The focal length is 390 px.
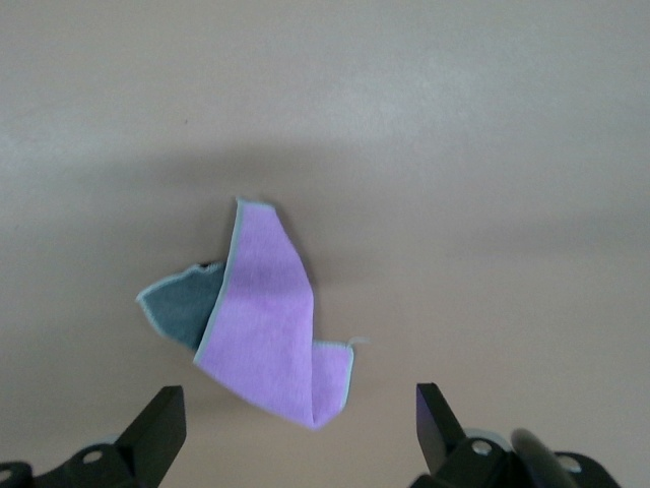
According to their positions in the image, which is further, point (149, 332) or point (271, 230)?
point (149, 332)

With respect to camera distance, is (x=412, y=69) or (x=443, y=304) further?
(x=443, y=304)

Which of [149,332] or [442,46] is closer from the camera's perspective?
[442,46]

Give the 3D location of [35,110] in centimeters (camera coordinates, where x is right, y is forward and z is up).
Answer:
(-25.2, 33.6, 11.7)

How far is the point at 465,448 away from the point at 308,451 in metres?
0.376

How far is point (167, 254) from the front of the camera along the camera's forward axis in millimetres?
372

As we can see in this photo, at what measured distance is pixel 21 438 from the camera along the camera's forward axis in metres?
0.421

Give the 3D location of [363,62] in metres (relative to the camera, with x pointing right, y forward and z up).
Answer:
(0.030, 0.329, 0.154)

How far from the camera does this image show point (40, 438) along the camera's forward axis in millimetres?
422

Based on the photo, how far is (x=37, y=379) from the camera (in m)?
0.404

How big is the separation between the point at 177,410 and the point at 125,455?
0.103ft

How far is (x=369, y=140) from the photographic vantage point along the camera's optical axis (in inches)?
13.63

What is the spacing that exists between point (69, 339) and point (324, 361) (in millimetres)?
258

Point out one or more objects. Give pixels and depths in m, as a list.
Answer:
- towel [267, 325]: 0.385 m

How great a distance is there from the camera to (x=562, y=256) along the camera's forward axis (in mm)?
377

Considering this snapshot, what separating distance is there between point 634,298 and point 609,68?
0.727 ft

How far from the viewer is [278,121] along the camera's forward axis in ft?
1.119

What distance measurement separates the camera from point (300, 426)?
42.3 centimetres
